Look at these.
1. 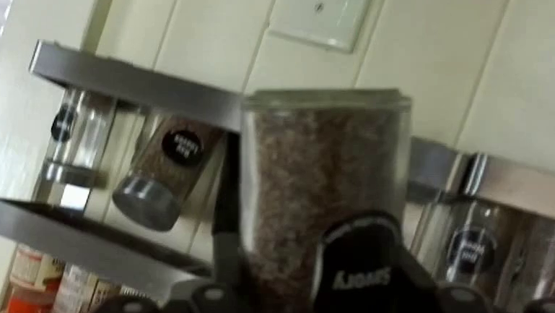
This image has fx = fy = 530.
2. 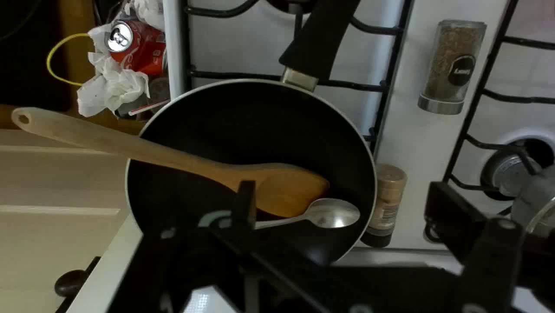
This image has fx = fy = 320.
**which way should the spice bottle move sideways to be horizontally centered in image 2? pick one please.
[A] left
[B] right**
A

